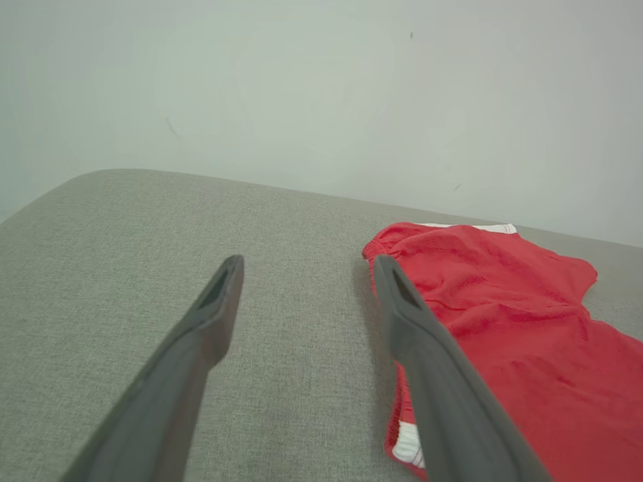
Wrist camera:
Seen from the camera, of the point at column 47, row 254 and the point at column 11, row 28 the further one is the point at column 11, row 28.
The distance of the point at column 11, row 28 from the point at column 47, row 254 is about 52 cm.
The distance separating the point at column 96, row 191 and the point at column 132, row 190 is roughly 4 cm.
The picture puts the point at column 260, row 101 at a depth of 57 cm.
